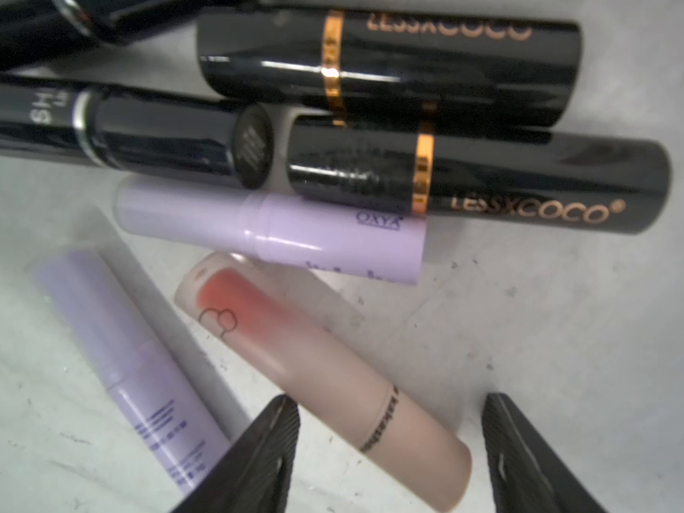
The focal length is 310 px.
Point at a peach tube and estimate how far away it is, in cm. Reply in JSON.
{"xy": [323, 375], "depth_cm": 8.5}
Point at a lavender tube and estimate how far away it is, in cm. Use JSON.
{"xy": [147, 387], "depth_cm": 10.3}
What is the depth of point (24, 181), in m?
0.10
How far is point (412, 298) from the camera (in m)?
0.09
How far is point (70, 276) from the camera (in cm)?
9.9
